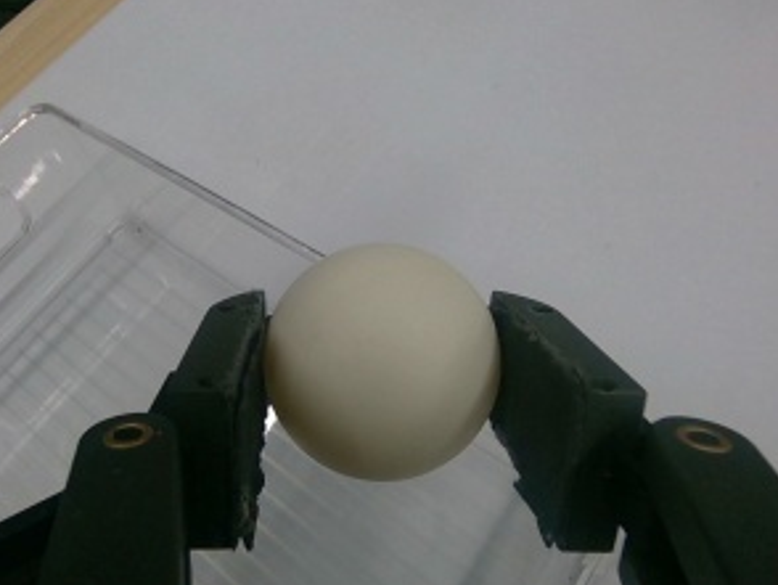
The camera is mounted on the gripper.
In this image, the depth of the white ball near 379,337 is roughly 8.6 cm.
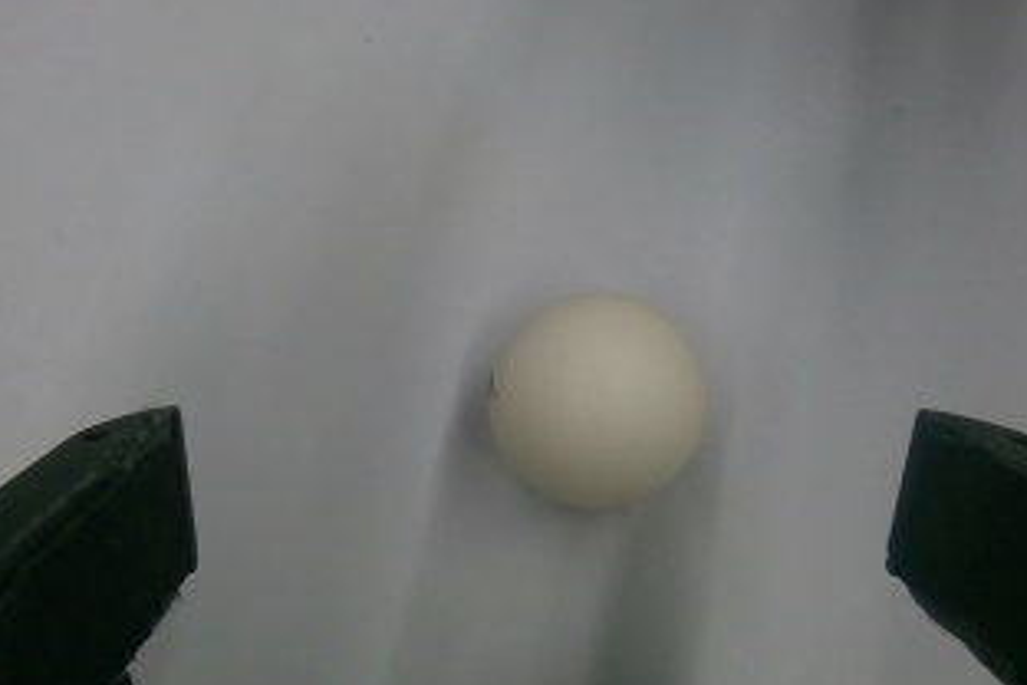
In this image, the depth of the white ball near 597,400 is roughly 12.1 cm.
